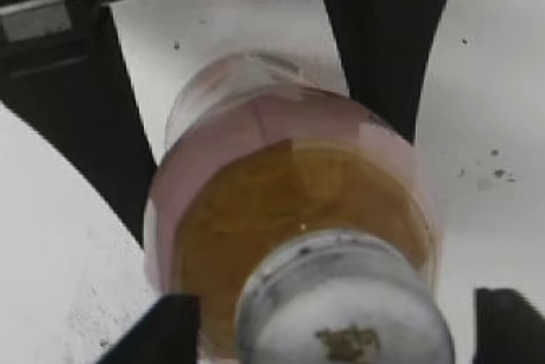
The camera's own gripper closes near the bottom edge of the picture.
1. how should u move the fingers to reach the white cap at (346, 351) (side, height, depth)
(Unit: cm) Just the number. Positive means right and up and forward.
[0.0, 0.8, -1.1]
